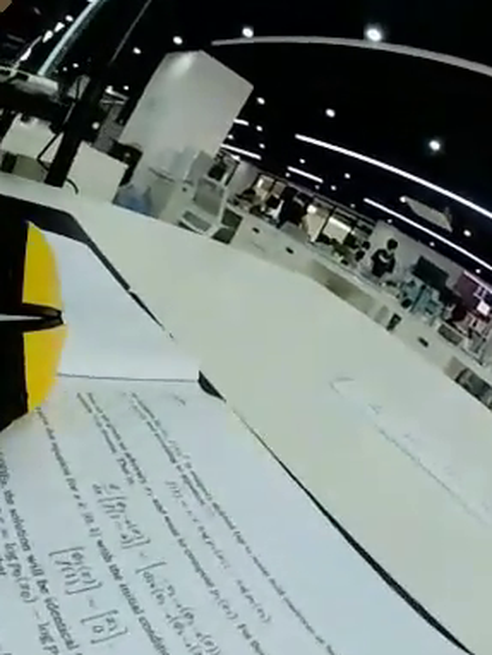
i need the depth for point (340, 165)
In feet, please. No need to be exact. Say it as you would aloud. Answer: seventeen feet
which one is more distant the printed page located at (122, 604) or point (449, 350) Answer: point (449, 350)
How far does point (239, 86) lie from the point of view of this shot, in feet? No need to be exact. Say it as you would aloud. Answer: thirteen feet
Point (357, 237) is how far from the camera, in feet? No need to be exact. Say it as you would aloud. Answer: seventeen feet
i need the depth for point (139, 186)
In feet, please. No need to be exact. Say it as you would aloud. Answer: twelve feet
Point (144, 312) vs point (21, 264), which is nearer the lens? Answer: point (21, 264)
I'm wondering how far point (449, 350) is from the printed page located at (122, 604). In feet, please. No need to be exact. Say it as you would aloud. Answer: seven feet
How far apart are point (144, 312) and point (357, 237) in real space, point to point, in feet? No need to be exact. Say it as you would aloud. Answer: eighteen feet
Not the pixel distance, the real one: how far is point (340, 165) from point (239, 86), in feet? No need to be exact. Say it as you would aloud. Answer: six feet
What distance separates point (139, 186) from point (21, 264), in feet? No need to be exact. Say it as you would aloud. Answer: fourteen feet
